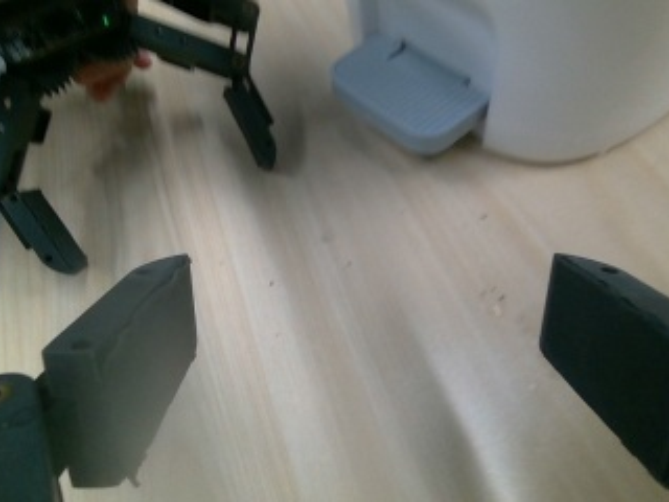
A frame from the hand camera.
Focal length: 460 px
<question>Estimate depth: the point at (325, 388).</question>
<answer>16.6 cm.</answer>
<question>Is the point at (532, 450) further away from the camera than the point at (358, 314)?</question>
<answer>No</answer>
<question>Say the depth of the point at (348, 168).</question>
<answer>21.4 cm.</answer>
<question>Tell me the distance between the camera and the point at (318, 42).</question>
<answer>It's 26.1 cm away.</answer>
<question>Range to the point at (274, 321)?</question>
<answer>Roughly 18.1 cm.</answer>
<question>distance camera the point at (396, 254)</question>
<answer>About 18.9 cm from the camera.</answer>
